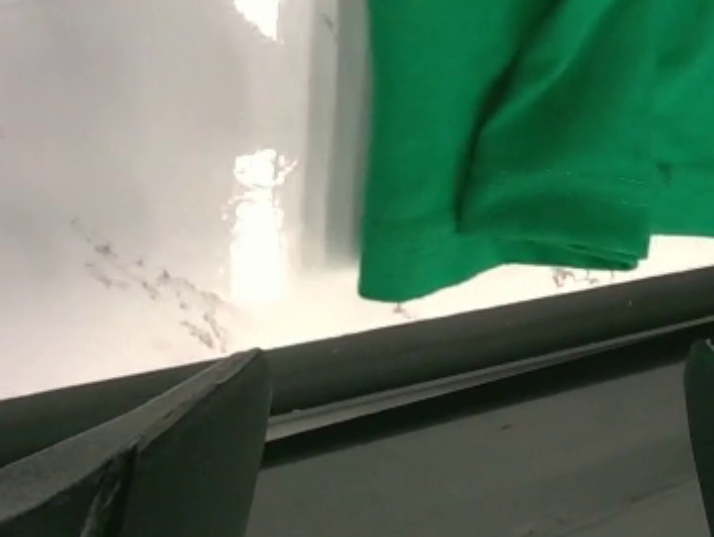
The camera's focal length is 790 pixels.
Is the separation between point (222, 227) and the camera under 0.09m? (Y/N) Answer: N
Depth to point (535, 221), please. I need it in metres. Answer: 0.189m
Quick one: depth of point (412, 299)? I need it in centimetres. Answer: 19.8cm
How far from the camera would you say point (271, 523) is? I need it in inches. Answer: 8.9in
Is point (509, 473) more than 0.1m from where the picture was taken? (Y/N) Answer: Y
